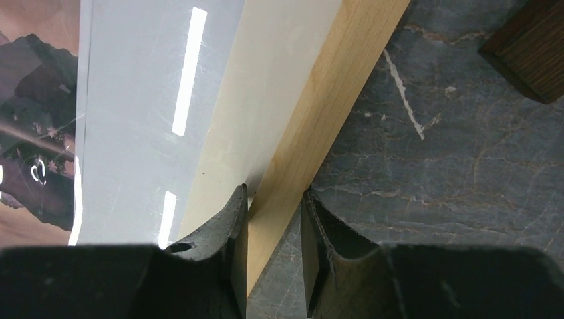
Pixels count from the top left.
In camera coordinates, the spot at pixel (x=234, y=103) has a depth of 5 in.
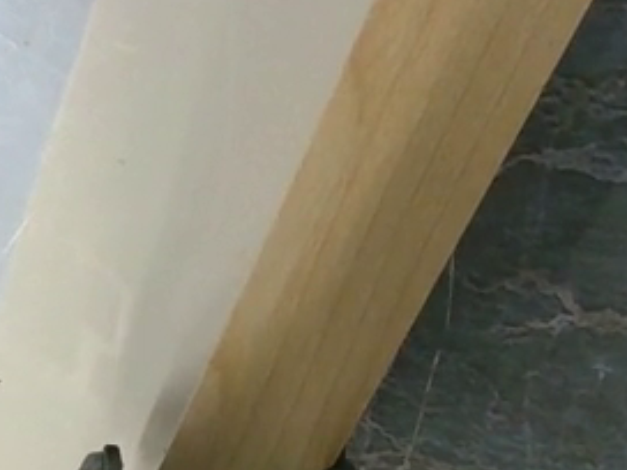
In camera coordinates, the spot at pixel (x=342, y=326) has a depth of 5 in.
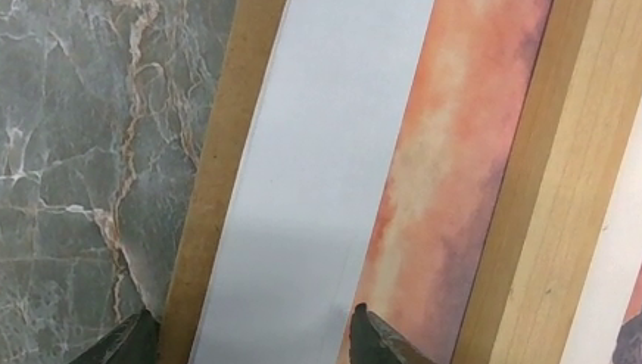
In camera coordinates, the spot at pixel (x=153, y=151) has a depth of 6 in.
